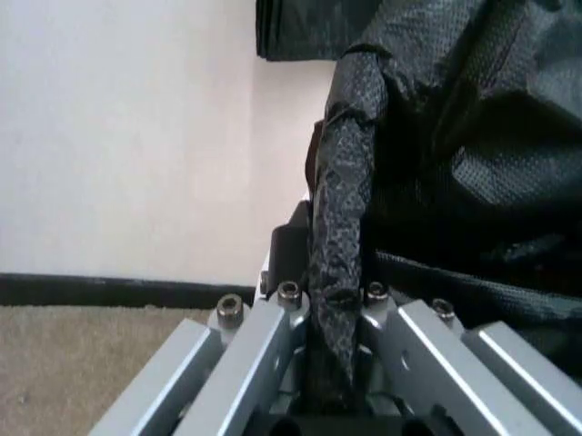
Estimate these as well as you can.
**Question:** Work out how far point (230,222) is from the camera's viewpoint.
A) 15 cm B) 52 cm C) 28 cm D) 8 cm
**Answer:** B)

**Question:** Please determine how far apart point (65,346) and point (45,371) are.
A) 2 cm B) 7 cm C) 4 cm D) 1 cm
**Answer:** C)

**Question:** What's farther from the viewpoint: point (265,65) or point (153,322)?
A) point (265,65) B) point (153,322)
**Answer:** B)

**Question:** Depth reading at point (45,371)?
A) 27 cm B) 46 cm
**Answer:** B)

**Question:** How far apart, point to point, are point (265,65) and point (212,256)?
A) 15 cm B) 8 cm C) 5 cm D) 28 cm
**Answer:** D)

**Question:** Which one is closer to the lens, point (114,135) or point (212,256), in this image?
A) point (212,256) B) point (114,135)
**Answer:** B)

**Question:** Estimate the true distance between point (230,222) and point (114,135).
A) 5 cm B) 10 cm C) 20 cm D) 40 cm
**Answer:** C)

